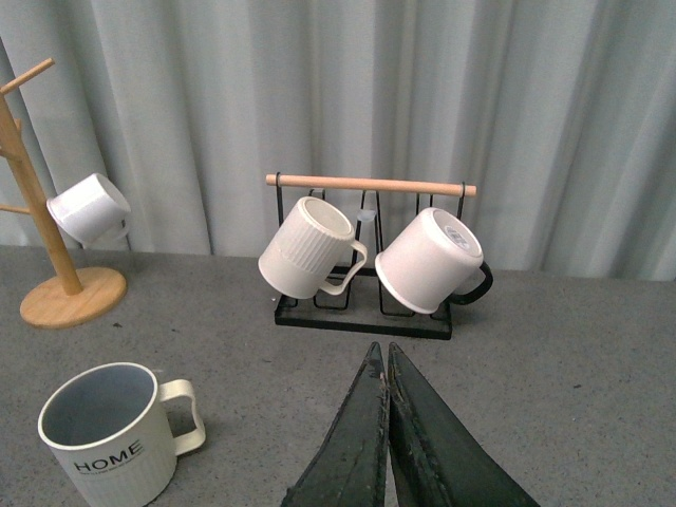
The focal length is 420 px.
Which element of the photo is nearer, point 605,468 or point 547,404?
point 605,468

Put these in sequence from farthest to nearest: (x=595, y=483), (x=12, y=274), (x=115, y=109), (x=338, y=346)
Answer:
(x=12, y=274) → (x=115, y=109) → (x=338, y=346) → (x=595, y=483)

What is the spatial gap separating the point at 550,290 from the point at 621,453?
10.56 inches

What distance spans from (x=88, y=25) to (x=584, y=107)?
0.664 metres

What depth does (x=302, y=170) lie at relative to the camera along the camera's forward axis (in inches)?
24.27

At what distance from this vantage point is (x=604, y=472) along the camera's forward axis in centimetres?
37.0

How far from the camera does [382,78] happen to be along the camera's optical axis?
54.6 cm

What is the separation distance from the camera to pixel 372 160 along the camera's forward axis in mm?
592

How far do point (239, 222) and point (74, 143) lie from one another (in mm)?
256

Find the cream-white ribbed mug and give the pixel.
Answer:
[106,432]

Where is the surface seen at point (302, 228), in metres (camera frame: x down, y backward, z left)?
(-0.032, -0.455, 0.039)

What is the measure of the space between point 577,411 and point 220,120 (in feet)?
1.839

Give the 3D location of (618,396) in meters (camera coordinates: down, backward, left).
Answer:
(0.147, -0.442, -0.297)

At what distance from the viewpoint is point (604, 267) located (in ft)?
2.121

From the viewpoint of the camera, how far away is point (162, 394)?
336 millimetres

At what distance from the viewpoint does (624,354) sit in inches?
19.58

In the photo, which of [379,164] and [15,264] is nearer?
[379,164]

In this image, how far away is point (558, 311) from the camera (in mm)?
570
